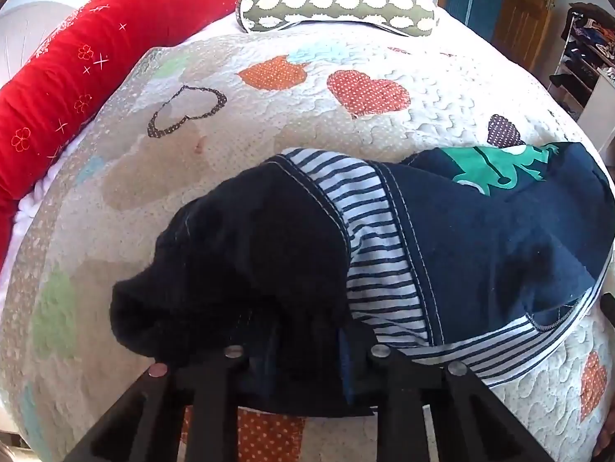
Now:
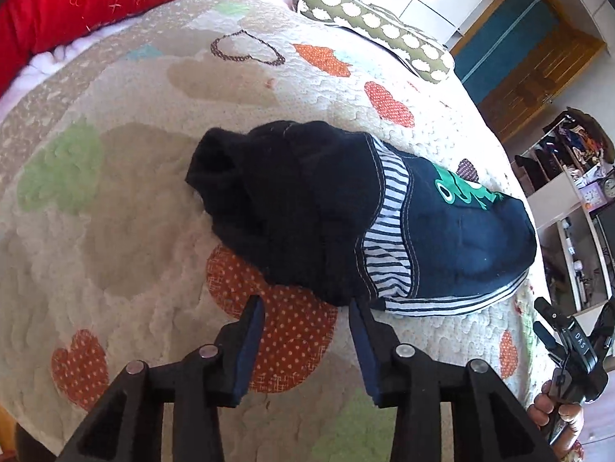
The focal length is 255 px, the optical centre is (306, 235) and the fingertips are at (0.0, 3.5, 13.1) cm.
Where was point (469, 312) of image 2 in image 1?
[535, 365]
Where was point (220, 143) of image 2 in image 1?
[129, 293]
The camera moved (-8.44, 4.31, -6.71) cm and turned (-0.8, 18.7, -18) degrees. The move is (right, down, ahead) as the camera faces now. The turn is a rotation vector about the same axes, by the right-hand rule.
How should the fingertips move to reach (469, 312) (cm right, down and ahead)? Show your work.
In image 1: (535, 365)
Lens distortion: too large to triangulate
Estimated depth ~ 19.7 cm
Right of the camera ~ 15.3 cm
Down from the camera ~ 7.3 cm
From the fingertips = (right, down, depth) - fingertips = (15.3, 7.3, 19.7) - (0.0, 3.5, 13.1) = (15.3, 3.8, 6.6) cm
Between the fingers? no
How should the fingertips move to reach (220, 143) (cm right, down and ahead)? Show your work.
In image 1: (129, 293)
Lens distortion: too large to triangulate
Estimated depth ~ 14.2 cm
Right of the camera ~ -5.2 cm
Down from the camera ~ -5.6 cm
From the fingertips = (right, down, depth) - fingertips = (-5.2, -5.6, 14.2) - (0.0, 3.5, 13.1) = (-5.2, -9.1, 1.1) cm
Between the fingers? no
